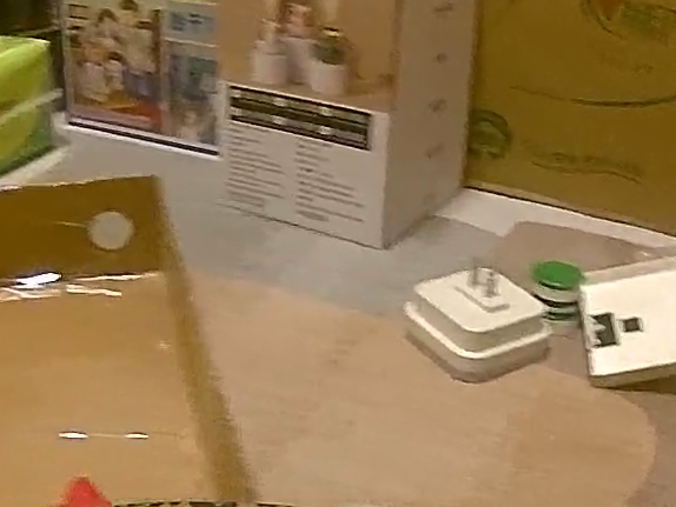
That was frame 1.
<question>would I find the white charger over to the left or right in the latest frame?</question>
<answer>Right.</answer>
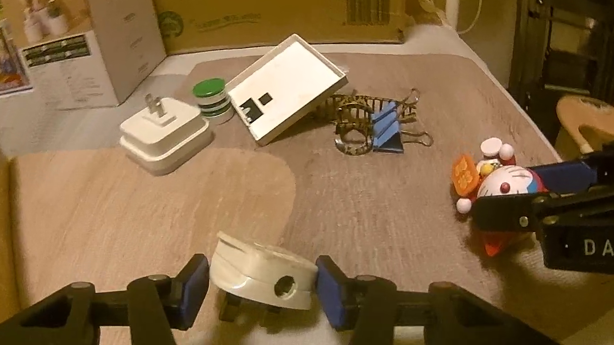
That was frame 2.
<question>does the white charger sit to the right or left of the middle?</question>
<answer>Left.</answer>
